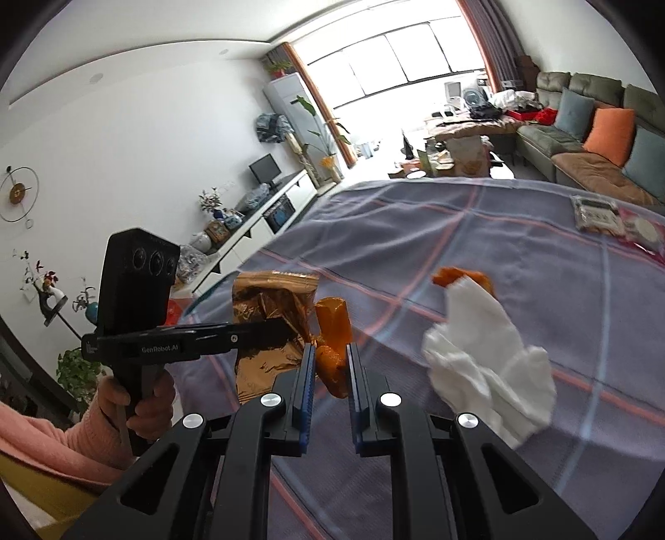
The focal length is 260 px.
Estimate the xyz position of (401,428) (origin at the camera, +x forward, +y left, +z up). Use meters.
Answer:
(0.063, -0.021, -0.041)

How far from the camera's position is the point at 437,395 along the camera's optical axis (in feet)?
0.433

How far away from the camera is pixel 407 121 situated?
3.586 meters

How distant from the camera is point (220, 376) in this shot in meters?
0.223

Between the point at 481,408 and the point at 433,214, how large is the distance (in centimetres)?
22.2

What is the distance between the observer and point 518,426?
90mm

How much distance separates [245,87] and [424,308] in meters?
3.536

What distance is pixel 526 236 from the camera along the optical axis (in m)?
0.180

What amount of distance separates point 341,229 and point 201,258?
1743 mm

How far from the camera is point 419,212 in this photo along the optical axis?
27.9 centimetres

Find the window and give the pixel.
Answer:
[402,57]

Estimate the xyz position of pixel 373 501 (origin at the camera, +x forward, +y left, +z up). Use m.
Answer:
(0.101, -0.024, -0.118)

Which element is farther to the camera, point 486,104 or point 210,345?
point 486,104

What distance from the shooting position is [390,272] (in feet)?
0.758

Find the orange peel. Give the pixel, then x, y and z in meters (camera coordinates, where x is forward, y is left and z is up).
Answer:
(333, 332), at (0.147, -0.002, -0.027)

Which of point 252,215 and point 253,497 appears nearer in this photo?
point 253,497

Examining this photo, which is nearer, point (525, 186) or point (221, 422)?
point (221, 422)

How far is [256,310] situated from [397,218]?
20.0cm

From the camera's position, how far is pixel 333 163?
2.974 meters
